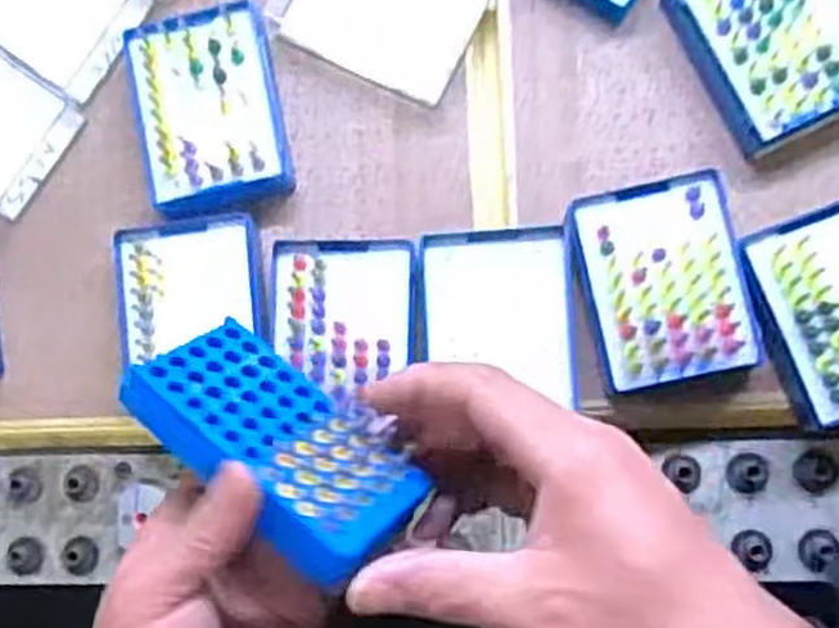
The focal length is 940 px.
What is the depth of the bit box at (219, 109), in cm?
52.6
